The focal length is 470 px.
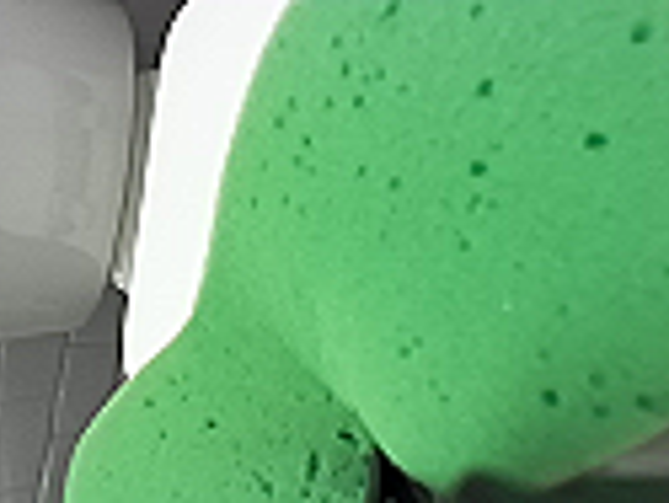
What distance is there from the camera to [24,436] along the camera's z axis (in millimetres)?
645

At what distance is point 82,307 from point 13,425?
31.7 cm

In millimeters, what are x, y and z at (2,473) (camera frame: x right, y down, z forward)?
(-468, 313, 646)

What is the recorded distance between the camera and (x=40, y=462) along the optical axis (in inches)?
26.65

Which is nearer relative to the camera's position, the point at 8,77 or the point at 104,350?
the point at 8,77

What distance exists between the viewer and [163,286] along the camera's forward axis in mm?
331

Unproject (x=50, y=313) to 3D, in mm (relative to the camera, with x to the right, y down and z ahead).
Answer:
(-271, 59, 441)

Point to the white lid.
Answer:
(195, 163)

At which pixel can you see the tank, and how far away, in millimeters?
(8, 163), 374 millimeters

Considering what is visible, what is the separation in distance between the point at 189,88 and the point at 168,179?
6.3 centimetres

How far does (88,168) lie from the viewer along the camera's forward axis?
41.1 cm

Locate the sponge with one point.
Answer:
(484, 232)

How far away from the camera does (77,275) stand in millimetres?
436

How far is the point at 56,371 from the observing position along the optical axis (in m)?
0.641

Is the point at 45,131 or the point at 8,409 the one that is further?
the point at 8,409

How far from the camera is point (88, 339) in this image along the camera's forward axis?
65.3cm

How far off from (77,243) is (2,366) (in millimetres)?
300

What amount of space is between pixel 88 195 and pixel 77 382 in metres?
0.376

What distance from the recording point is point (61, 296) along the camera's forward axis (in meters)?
0.438
